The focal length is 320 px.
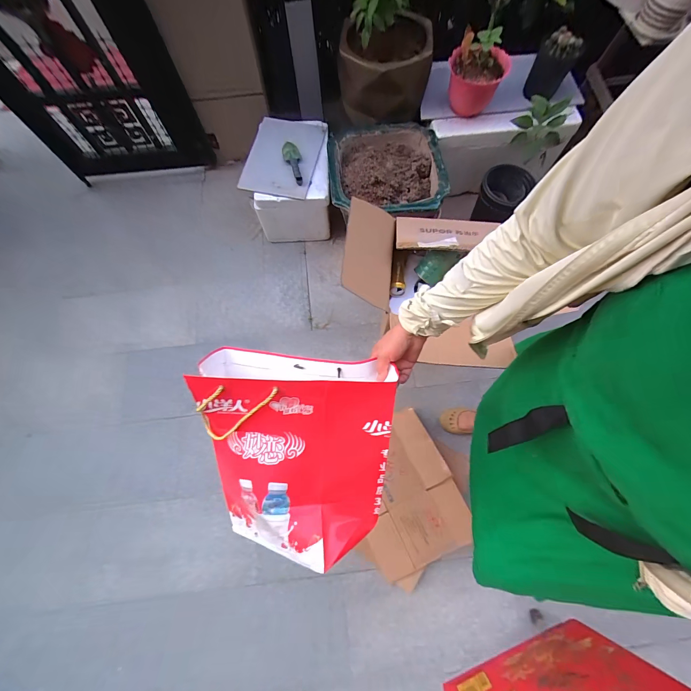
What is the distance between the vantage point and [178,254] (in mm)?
1591

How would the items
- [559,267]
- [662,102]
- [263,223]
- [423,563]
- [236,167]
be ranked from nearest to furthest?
[662,102]
[559,267]
[423,563]
[263,223]
[236,167]

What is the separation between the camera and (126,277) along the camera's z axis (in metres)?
1.527

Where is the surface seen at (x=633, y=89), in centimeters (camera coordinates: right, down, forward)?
(19.9, -17.7, 22.0)

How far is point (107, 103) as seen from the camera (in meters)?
1.390

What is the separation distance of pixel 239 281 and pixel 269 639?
4.543 ft

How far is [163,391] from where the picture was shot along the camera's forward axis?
1.334 meters

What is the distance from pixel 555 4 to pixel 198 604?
9.214 feet

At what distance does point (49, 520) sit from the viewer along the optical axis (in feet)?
3.885

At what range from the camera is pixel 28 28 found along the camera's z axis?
110.8 centimetres

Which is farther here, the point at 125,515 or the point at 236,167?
the point at 236,167

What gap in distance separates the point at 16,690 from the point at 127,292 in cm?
143.9

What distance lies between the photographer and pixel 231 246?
64.45 inches

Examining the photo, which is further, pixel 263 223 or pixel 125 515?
pixel 263 223

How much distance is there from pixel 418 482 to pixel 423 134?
140.5 centimetres

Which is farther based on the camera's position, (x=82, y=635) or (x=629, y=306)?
(x=82, y=635)

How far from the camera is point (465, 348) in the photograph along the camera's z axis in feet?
2.709

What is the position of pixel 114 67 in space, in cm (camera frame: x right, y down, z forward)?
(-90.9, -109.3, 125.4)

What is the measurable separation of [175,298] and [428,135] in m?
1.329

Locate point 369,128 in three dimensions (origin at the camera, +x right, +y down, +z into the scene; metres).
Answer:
(0.111, -0.989, 1.452)

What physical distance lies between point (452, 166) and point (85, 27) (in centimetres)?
149.5

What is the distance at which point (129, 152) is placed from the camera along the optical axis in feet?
5.258

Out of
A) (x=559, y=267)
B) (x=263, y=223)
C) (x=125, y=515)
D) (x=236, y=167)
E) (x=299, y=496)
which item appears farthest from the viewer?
(x=236, y=167)
